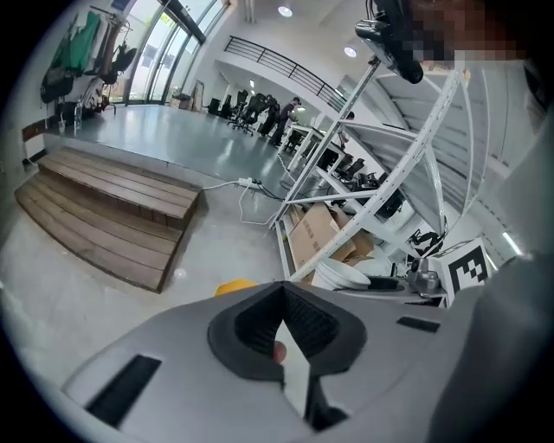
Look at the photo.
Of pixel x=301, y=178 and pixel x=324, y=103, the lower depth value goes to pixel x=301, y=178.
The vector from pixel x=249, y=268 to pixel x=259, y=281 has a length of 10 centimeters.
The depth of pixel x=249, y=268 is 80 centimeters.
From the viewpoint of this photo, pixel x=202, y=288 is 57 centimeters away.
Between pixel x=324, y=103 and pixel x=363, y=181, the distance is 659 centimeters.
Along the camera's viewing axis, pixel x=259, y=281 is 76 centimeters out.
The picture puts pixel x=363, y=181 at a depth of 70 centimeters.
